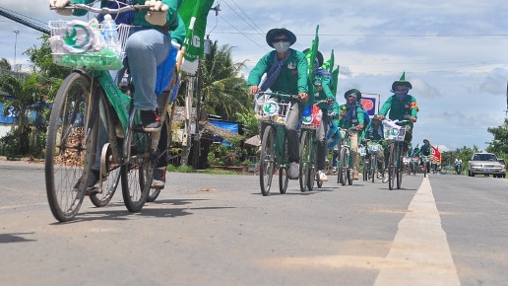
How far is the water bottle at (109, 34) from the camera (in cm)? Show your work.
Opposite edges: (107, 14), (116, 54)
True size ≈ 27.8 cm
Size in pixels = √((116 - 107)² + (54 - 14)²) = 41 px
Focal length ≈ 830 px
Depth = focal length × true size / size in pixels = 830 × 27.8 / 41 = 562.8 cm
